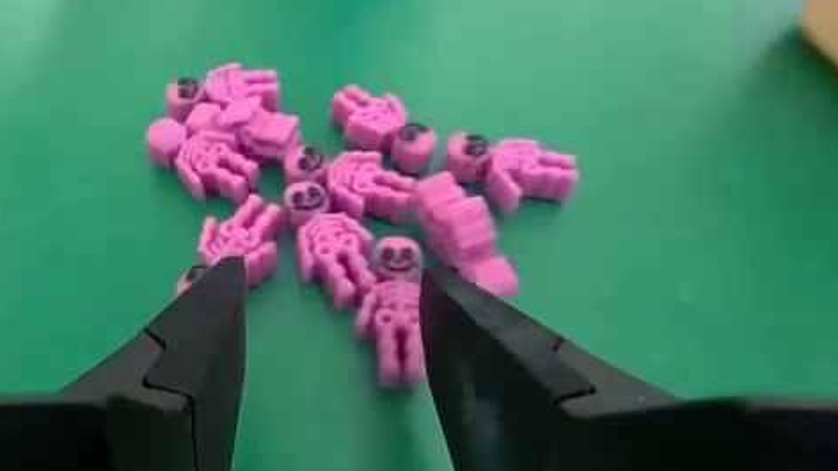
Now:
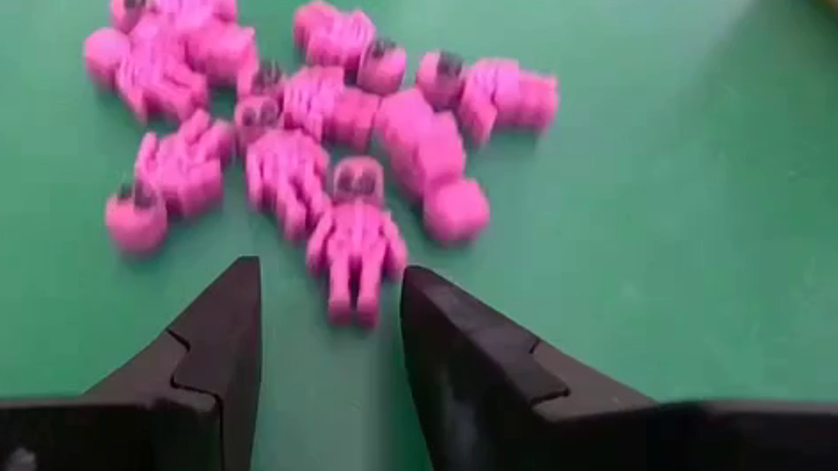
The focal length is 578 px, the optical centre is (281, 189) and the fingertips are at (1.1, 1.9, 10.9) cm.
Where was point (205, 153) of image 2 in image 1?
[260, 236]
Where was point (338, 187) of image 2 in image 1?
[381, 265]
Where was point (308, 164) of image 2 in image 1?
[353, 244]
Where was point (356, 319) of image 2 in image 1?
[404, 384]
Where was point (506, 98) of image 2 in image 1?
[529, 176]
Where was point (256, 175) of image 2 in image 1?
[307, 254]
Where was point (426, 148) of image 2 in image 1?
[459, 223]
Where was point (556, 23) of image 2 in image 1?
[571, 99]
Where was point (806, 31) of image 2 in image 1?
[806, 96]
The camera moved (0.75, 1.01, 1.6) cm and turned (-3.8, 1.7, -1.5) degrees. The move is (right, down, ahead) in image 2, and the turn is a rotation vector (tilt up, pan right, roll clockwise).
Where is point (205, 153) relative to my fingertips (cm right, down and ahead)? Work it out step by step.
In image 1: (260, 236)
Lens distortion: small
With the camera's turn undone = (260, 236) rotated by (3.8, -1.7, 1.5) degrees = (242, 197)
Shift in y = 197 − 153 = 44 px
Pixels from centre = 197 − 189 = 8 px
Depth = (focal length × move down − pixels from centre × move ahead) / shift = (578 × 1.01 − 8 × 1.6) / 44 = (583.78 − 12.8) / 44 = 570.98 / 44 = 13.0 cm
Right of the camera = (x − centre x) × depth / focal length = (205 − 281) × 13.0 / 578 = -1.7 cm
Down from the camera = (y − centre y) × depth / focal length = (153 − 189) × 13.0 / 578 = -0.8 cm
Offset = (right, down, depth) − fingertips = (-1.7, -0.8, 13.0) − (1.1, 1.9, 10.9) = (-2.8, -2.7, 2.1) cm
Between the fingers? no
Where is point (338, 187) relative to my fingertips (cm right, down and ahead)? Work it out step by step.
In image 1: (381, 265)
Lens distortion: small
With the camera's turn undone = (381, 265) rotated by (3.8, -1.7, 1.5) degrees = (361, 228)
Shift in y = 228 − 187 = 41 px
Pixels from centre = 228 − 189 = 39 px
Depth = (focal length × move down − pixels from centre × move ahead) / shift = (578 × 1.01 − 39 × 1.6) / 41 = (583.78 − 62.4) / 41 = 521.38 / 41 = 12.7 cm
Right of the camera = (x − centre x) × depth / focal length = (338 − 281) × 12.7 / 578 = 1.3 cm
Down from the camera = (y − centre y) × depth / focal length = (187 − 189) × 12.7 / 578 = 0.0 cm
Offset = (right, down, depth) − fingertips = (1.3, 0.0, 12.7) − (1.1, 1.9, 10.9) = (0.2, -1.9, 1.8) cm
Between the fingers? no
